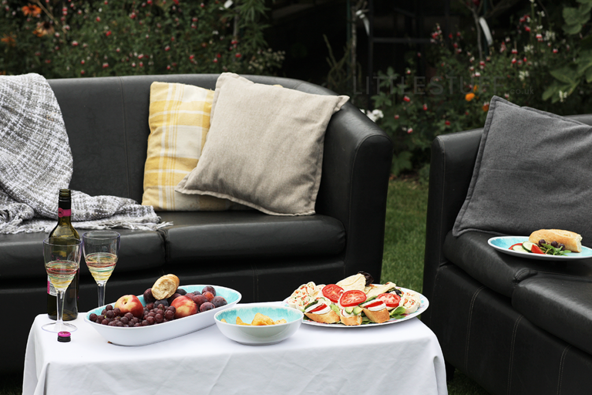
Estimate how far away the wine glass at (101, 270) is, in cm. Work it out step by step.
Edges: (101, 230), (101, 306)
Real size ≈ 16.0 cm
Apparent size = 306 − 230 = 76 px
Focal length ≈ 1340 px
Depth = focal length × real size ÷ apparent size = 1340 × 16.0 ÷ 76 = 282.1 cm
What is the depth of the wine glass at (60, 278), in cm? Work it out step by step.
Edges: (62, 238), (61, 331)
Real size ≈ 19.1 cm
Apparent size = √((62 − 61)² + (331 − 238)²) = 93 px
Depth = focal length × real size ÷ apparent size = 1340 × 19.1 ÷ 93 = 275.2 cm
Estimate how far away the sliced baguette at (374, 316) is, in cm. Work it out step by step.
Edges: (363, 312), (388, 312)
Real size ≈ 5.2 cm
Apparent size = 388 − 363 = 25 px
Depth = focal length × real size ÷ apparent size = 1340 × 5.2 ÷ 25 = 278.7 cm
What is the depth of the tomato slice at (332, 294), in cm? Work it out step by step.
Edges: (322, 288), (339, 298)
Real size ≈ 4.2 cm
Apparent size = √((339 − 322)² + (298 − 288)²) = 20 px
Depth = focal length × real size ÷ apparent size = 1340 × 4.2 ÷ 20 = 281.4 cm
